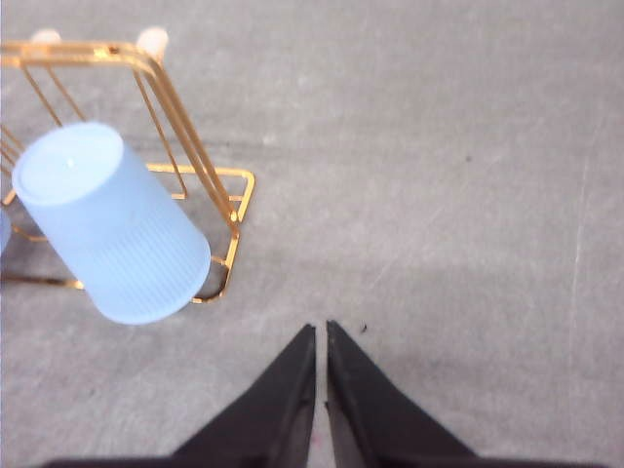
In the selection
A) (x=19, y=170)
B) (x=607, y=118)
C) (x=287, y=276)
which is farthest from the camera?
(x=607, y=118)

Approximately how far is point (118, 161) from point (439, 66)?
357 mm

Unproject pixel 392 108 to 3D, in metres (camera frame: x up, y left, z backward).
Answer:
(0.122, -0.071, -0.434)

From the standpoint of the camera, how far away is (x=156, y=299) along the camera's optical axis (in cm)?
27.8

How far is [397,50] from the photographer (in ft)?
1.58

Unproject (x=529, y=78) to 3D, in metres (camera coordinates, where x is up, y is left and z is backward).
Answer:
(0.153, -0.207, -0.438)

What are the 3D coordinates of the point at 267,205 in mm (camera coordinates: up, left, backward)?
(24, 46, -384)

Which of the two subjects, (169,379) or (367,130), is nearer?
(169,379)

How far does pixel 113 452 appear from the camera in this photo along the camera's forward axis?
28.5 centimetres

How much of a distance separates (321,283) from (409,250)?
7.5 cm

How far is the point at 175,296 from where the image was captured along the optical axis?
28.5cm

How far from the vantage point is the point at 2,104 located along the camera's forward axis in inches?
19.53

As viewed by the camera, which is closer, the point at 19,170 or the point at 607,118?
the point at 19,170

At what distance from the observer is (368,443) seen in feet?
0.23

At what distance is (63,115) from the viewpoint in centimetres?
47.4

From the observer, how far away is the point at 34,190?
0.21 m

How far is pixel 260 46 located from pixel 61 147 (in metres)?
0.34

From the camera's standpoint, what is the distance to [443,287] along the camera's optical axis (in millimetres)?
326

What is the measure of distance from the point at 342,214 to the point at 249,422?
30.1 cm

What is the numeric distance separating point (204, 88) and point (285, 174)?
159 millimetres

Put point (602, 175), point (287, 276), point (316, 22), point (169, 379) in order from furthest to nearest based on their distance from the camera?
point (316, 22), point (602, 175), point (287, 276), point (169, 379)

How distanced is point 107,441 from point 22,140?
13.13 inches

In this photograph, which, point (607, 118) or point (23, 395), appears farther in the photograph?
point (607, 118)
